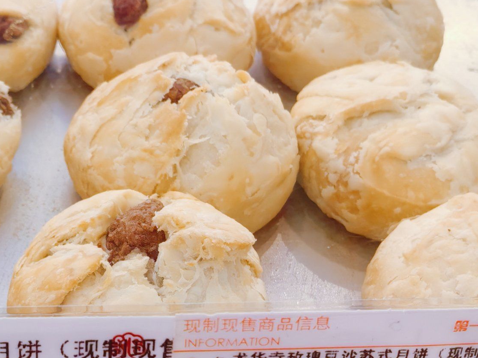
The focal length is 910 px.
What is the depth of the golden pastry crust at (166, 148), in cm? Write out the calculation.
Endpoints: (64, 144), (298, 145)
Physical size ≈ 7.4 cm
Size in pixels = √((298 - 64)² + (145 - 144)²) = 234 px
Depth = focal length · physical size / size in pixels = 910 · 7.4 / 234 = 28.8 cm
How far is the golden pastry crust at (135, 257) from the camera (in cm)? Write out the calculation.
Endpoints: (15, 264), (260, 264)
Physical size ≈ 6.5 cm
Size in pixels = 260 - 15 = 245 px
Depth = focal length · physical size / size in pixels = 910 · 6.5 / 245 = 24.1 cm
